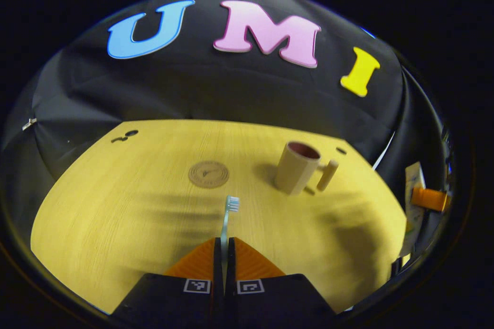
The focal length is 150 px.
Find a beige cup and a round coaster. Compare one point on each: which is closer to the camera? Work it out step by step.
Beige cup: at (297, 167), depth ≈ 25.3 cm
Round coaster: at (208, 174), depth ≈ 34.5 cm
Compare the depths: 25.3 < 34.5
Answer: beige cup
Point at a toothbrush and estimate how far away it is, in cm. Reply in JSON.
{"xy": [229, 205], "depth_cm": 18.0}
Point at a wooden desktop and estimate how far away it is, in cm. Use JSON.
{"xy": [122, 218], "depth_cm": 22.0}
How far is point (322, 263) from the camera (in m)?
0.18
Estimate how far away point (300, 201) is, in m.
0.29
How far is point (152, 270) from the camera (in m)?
0.16
